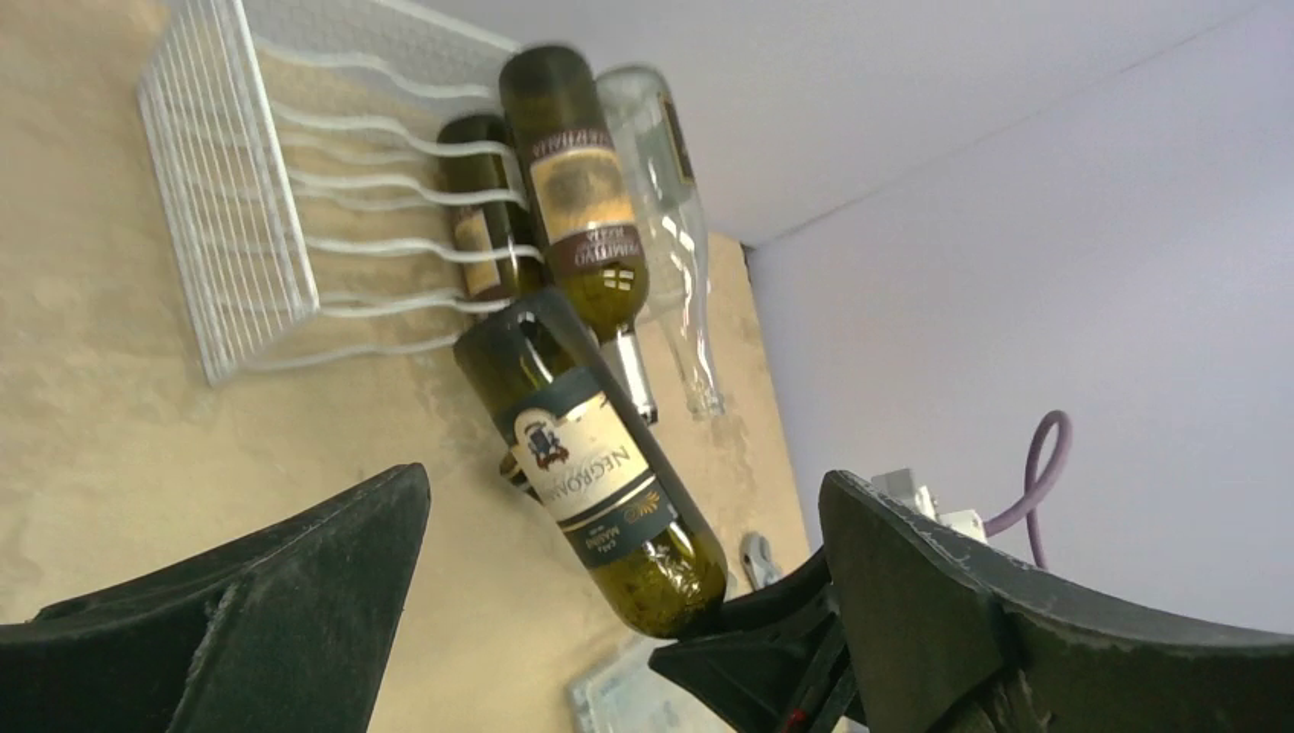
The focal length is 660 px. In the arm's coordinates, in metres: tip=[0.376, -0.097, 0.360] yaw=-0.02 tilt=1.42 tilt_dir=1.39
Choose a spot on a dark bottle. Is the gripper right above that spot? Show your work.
Dark bottle: at (492, 225)
Where the gripper would land: (159, 625)
Gap right in the image ≈ 0.105 m
Gap up in the image ≈ 0.300 m
Image right, in the arm's axes = (cos(yaw), sin(yaw)) = (cos(-0.02), sin(-0.02)) = (1.000, -0.020)
Image up, in the arm's axes = (-sin(yaw), cos(yaw)) = (0.020, 1.000)
Move = gap right × image right + gap up × image up = 0.105 × (1.000, -0.020) + 0.300 × (0.020, 1.000) = (0.111, 0.298) m
Target = tip + move = (0.376, -0.097) + (0.111, 0.298) = (0.487, 0.201) m
Length of the move = √(0.111² + 0.298²) = 0.318 m
Lined up (within 0.02 m)? 0.318 ≥ 0.02, so no
